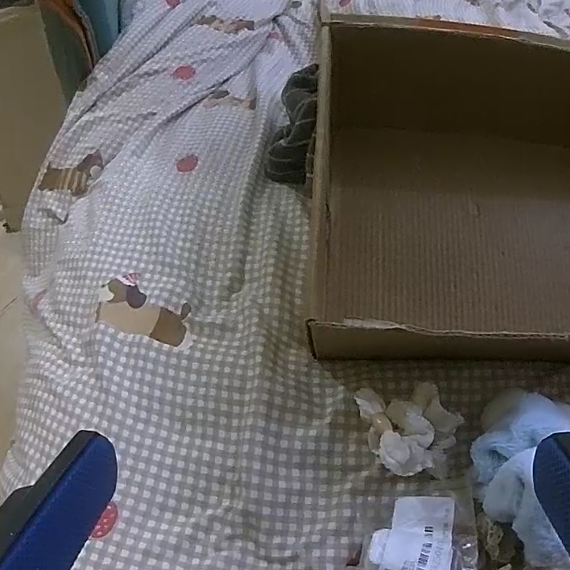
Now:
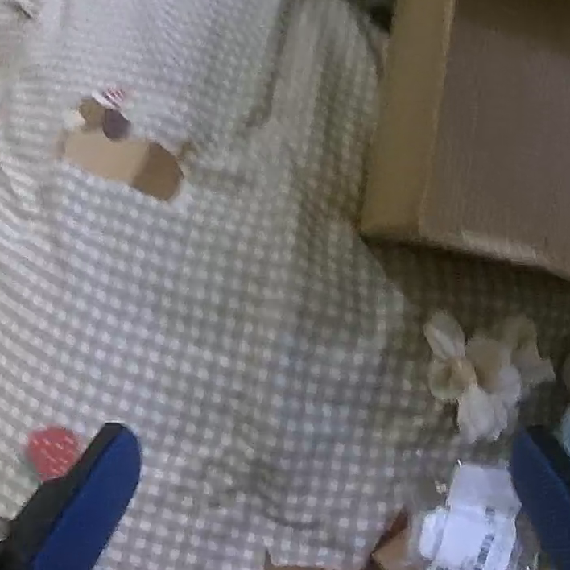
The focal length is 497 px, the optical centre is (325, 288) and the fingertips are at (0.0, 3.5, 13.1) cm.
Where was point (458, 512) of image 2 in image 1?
[400, 532]
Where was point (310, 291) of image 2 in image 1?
[274, 391]
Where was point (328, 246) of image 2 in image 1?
[288, 364]
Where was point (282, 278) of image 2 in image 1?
[254, 385]
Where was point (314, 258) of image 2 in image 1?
[277, 371]
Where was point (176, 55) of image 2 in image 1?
[173, 246]
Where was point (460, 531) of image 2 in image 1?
[401, 543]
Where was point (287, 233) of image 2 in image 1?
[257, 356]
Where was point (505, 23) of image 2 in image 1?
[407, 180]
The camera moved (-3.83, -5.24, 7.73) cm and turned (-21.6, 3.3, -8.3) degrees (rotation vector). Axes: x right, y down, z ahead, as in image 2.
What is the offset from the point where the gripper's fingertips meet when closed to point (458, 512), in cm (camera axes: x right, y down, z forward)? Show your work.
In image 1: (400, 532)
Lens distortion: noticeable, but triangulation still works here
Corrected for the turn = (400, 532) rotated by (21.6, -3.3, 8.3) degrees = (345, 333)
Shift in y = 333 - 512 = -179 px
Pixels from centre = 333 - 288 = 45 px
Depth = (focal length * move down - pixels from centre * move ahead) / shift = (497 * (-5.24) - 45 * 7.73) / (-179) = (-2604.28 - 347.85) / (-179) = -2952.13 / (-179) = 16.5 cm
Right of the camera ~ 4.9 cm
Down from the camera ~ 8.3 cm
From the fingertips = (right, down, depth) - fingertips = (4.9, 8.3, 16.5) - (0.0, 3.5, 13.1) = (4.9, 4.8, 3.4) cm
Would closing now pinch that exact spot? no
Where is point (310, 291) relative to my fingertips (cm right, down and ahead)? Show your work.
In image 1: (274, 391)
Lens distortion: small
Corrected for the turn = (274, 391) rotated by (21.6, -3.3, 8.3) degrees = (244, 191)
Shift in y = 191 - 291 = -100 px
Pixels from centre = 191 - 288 = -97 px
Depth = (focal length * move down - pixels from centre * move ahead) / shift = (497 * (-5.24) - (-97) * 7.73) / (-100) = (-2604.28 - (-749.81)) / (-100) = -1854.47 / (-100) = 18.5 cm
Right of the camera = (x - centre x) * depth / focal length = (310 - 325) * 18.5 / 497 = -0.6 cm
Down from the camera = (y - centre y) * depth / focal length = (291 - 288) * 18.5 / 497 = 0.1 cm
From the fingertips = (right, down, depth) - fingertips = (-0.6, 0.1, 18.5) - (0.0, 3.5, 13.1) = (-0.6, -3.4, 5.4) cm
Would closing now pinch that exact spot? no
